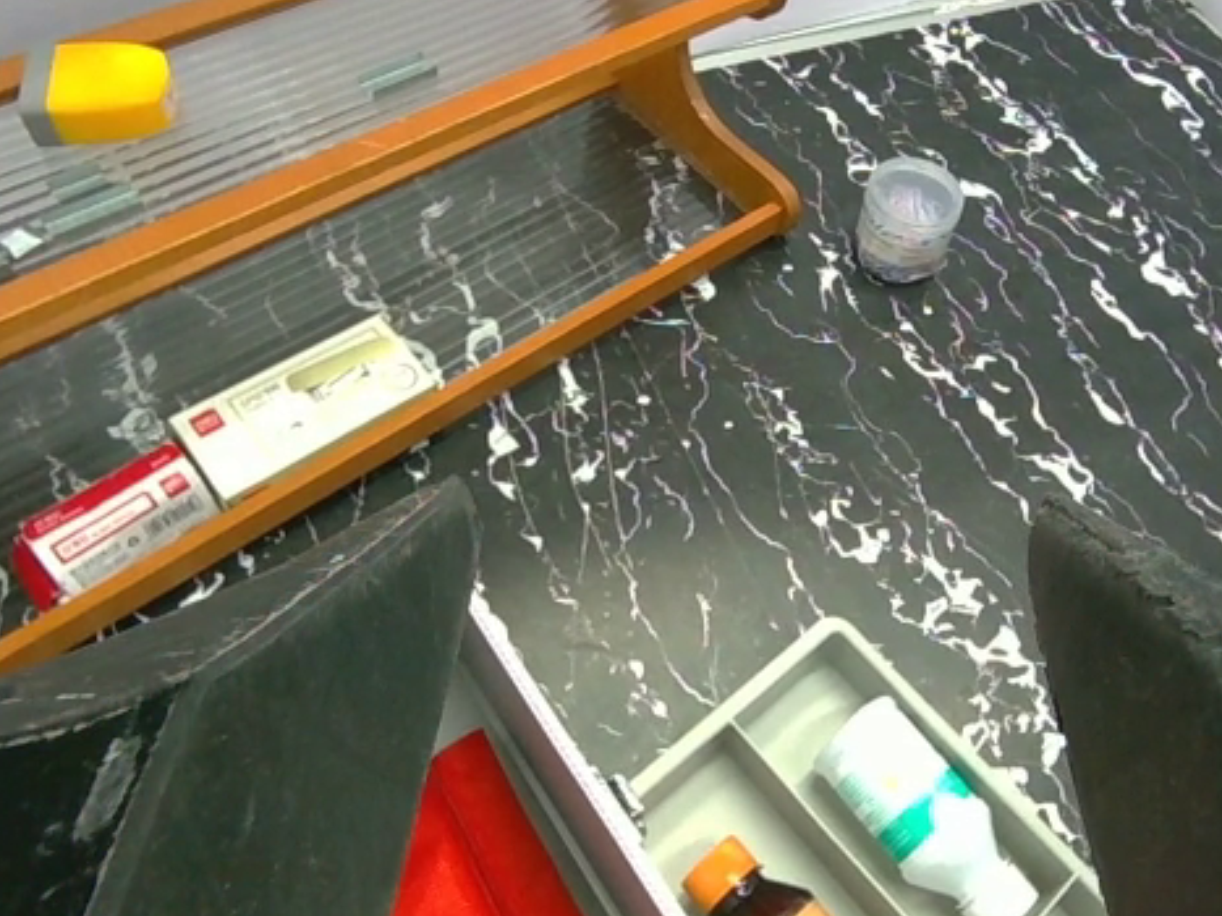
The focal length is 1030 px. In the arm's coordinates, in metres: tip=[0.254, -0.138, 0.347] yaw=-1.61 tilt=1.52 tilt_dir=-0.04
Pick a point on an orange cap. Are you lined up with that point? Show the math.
Orange cap: pixel (728, 864)
Spot straight below the gripper: (650, 862)
Gap right in the image ≈ 0.034 m
Gap up in the image ≈ 0.017 m
Image right, in the arm's axes = (cos(yaw), sin(yaw)) = (cos(-1.61), sin(-1.61)) = (-0.039, -0.999)
Image up, in the arm's axes = (-sin(yaw), cos(yaw)) = (0.999, -0.039)
Move = gap right · image right + gap up · image up = 0.034 · (-0.039, -0.999) + 0.017 · (0.999, -0.039) = (0.016, -0.035) m
New position = tip + move = (0.254, -0.138) + (0.016, -0.035) = (0.270, -0.173) m
Length of the move = √(0.016² + (-0.035)²) = 0.038 m
Lined up (within 0.02 m)? 0.038 ≥ 0.02, so no
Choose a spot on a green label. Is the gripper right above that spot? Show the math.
Green label: pixel (909, 830)
Spot straight below the gripper: (650, 862)
Gap right in the image ≈ 0.106 m
Gap up in the image ≈ 0.032 m
Image right, in the arm's axes = (cos(yaw), sin(yaw)) = (cos(-1.61), sin(-1.61)) = (-0.039, -0.999)
Image up, in the arm's axes = (-sin(yaw), cos(yaw)) = (0.999, -0.039)
Move = gap right · image right + gap up · image up = 0.106 · (-0.039, -0.999) + 0.032 · (0.999, -0.039) = (0.028, -0.107) m
New position = tip + move = (0.254, -0.138) + (0.028, -0.107) = (0.282, -0.245) m
Length of the move = √(0.028² + (-0.107)²) = 0.111 m
Lined up (within 0.02 m)? 0.111 ≥ 0.02, so no
